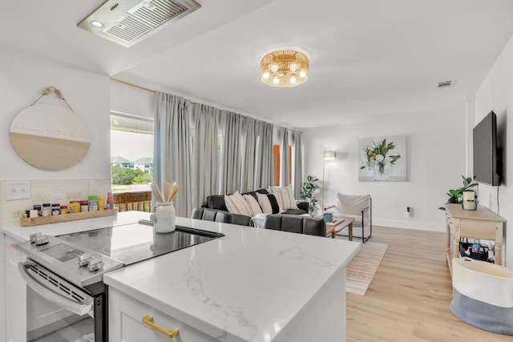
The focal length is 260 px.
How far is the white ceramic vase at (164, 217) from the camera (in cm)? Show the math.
Opposite edges: (163, 202), (163, 233)
True span: about 18.7 cm
Apparent span = 233 - 202 = 31 px
Depth = focal length * true span / apparent span = 260 * 18.7 / 31 = 156.8 cm
